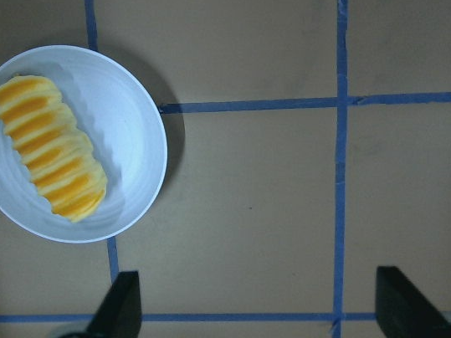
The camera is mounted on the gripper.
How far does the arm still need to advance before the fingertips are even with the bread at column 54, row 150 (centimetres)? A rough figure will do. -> ~21 centimetres
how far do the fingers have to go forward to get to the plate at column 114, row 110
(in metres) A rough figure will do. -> ~0.24 metres
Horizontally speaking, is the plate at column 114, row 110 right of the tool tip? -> No
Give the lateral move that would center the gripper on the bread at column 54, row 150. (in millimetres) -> Left 175 millimetres
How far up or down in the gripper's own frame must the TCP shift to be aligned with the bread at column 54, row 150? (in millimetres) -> Up 25 millimetres
